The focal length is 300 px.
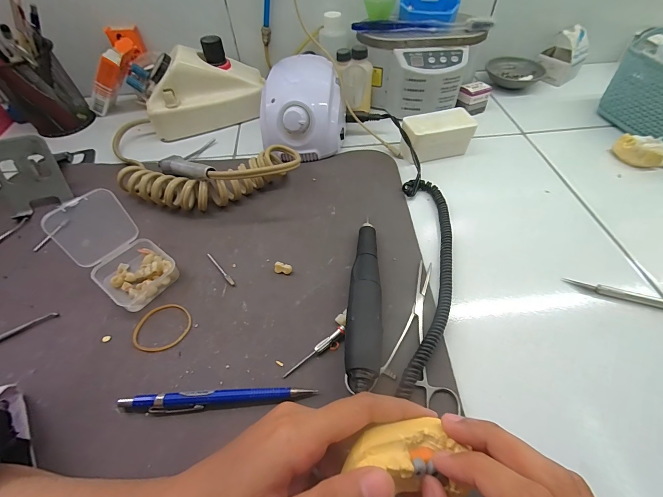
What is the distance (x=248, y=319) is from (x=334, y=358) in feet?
0.264

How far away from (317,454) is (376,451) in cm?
2.8

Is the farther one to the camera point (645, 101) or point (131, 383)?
point (645, 101)

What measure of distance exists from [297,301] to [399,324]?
0.090 meters

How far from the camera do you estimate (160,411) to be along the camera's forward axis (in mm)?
214

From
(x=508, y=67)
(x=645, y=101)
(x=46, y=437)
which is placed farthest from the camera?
(x=508, y=67)

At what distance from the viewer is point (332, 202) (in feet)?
1.115

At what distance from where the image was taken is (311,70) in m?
0.377

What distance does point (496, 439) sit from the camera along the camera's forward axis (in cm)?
13.5

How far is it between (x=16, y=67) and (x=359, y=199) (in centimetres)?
45.3

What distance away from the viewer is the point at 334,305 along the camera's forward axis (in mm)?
264

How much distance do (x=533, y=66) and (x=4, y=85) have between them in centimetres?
75.8

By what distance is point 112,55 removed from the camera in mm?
398

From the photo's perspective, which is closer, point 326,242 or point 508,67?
point 326,242

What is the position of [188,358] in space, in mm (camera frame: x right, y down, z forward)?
(-114, 87, 240)

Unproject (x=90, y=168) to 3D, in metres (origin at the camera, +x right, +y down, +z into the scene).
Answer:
(-0.325, -0.108, 0.405)

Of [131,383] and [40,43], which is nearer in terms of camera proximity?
[131,383]

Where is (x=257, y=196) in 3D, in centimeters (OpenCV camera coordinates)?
(-8.7, -6.0, 35.1)

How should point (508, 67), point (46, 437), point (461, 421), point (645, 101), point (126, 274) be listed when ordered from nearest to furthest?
point (461, 421), point (46, 437), point (126, 274), point (645, 101), point (508, 67)

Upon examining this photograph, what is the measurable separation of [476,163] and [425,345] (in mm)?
265

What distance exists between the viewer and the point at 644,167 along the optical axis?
364mm

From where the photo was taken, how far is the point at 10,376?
0.230m

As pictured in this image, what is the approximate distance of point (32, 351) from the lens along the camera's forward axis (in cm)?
24.4
